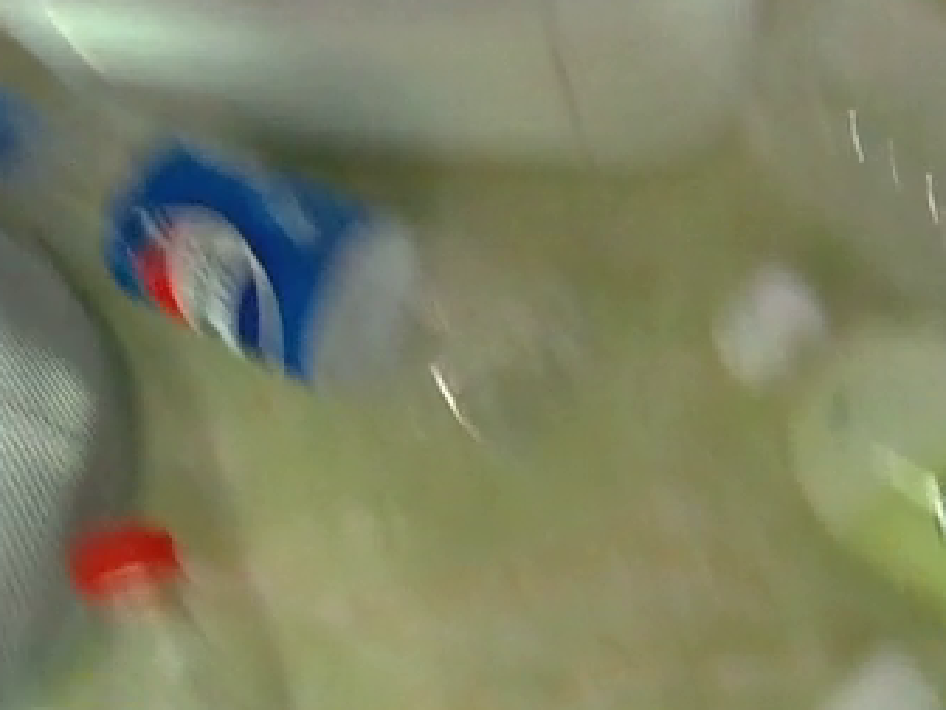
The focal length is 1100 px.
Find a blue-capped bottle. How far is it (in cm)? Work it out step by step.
Position in the image: (277, 263)
Edge pixels: (204, 334), (279, 170)
Apparent size = √((279 − 204)² + (334 − 170)²) = 180 px
True size ≈ 5.5 cm
Distance = focal length × true size ÷ apparent size = 1100 × 5.5 ÷ 180 = 33.6 cm
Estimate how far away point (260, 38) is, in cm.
32.0
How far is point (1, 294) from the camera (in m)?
0.329
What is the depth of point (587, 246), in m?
0.367
